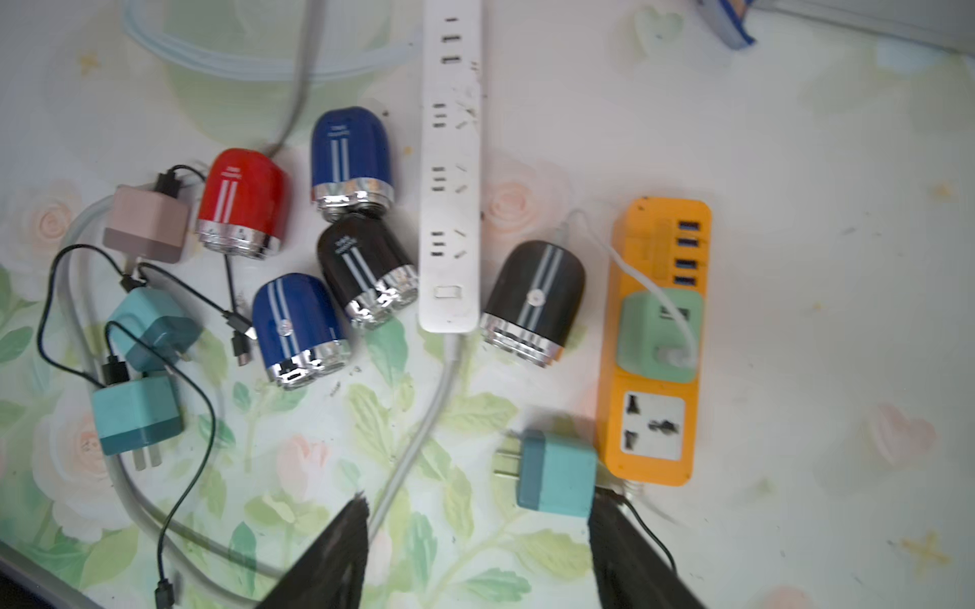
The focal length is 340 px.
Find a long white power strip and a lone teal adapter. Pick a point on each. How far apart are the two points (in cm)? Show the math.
Long white power strip: pixel (451, 158), depth ≈ 22.7 cm
Lone teal adapter: pixel (556, 474), depth ≈ 20.7 cm
Offset in the image plane ≈ 19.9 cm
Depth offset = 22.7 - 20.7 = 2.0 cm
Straight-line distance = √(offset in the image plane² + depth offset²) = √(19.9² + 2.0²) = 20.0 cm
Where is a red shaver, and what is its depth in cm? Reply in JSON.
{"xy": [242, 200], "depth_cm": 23.5}
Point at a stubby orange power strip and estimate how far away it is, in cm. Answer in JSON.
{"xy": [633, 247], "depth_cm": 20.7}
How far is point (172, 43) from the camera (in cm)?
28.3
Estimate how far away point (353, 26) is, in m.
0.27
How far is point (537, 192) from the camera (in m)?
0.25
